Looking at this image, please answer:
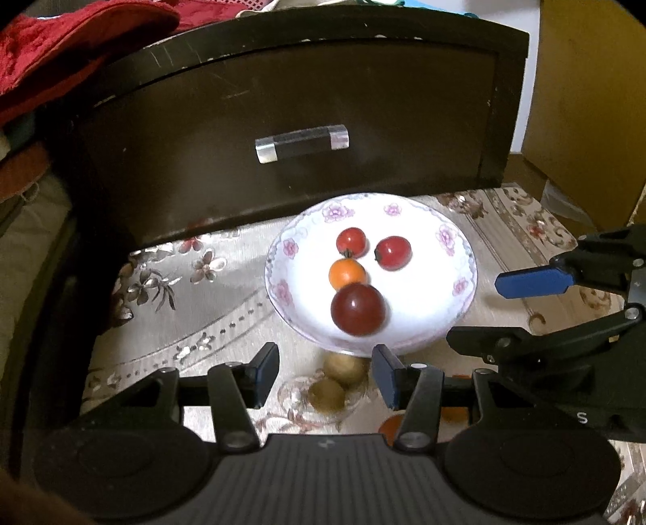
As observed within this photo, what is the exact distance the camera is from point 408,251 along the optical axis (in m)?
0.26

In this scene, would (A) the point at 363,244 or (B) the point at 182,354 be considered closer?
(B) the point at 182,354

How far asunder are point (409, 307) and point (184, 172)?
0.843 ft

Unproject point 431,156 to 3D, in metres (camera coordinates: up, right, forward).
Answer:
(0.145, 0.124, 0.315)

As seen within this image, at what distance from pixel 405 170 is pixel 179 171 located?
0.25 m

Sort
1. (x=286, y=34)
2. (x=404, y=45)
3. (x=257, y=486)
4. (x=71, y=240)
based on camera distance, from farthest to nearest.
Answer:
(x=71, y=240) > (x=404, y=45) > (x=286, y=34) > (x=257, y=486)

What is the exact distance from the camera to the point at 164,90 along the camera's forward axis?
0.673 feet

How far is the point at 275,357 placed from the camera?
13.3cm

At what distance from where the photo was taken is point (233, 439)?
0.198ft

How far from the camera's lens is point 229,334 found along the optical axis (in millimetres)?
251

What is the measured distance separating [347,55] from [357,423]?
0.31 m

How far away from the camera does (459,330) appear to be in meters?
0.16

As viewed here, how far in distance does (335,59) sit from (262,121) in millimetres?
91

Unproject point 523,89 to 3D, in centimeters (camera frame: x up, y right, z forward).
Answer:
(55.9, 58.1, 60.1)

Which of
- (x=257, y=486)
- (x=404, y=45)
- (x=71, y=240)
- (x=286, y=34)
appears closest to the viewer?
(x=257, y=486)

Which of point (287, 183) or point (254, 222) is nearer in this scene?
point (287, 183)

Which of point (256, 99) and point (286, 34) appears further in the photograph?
point (256, 99)

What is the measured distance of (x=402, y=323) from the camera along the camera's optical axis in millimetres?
235

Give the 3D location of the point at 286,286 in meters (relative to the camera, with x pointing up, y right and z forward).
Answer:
(-0.005, -0.033, 0.256)

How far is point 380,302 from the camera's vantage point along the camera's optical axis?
0.22 metres

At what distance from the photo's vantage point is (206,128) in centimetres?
24.6

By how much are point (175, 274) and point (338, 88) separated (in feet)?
0.84

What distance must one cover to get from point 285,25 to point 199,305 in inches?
10.67
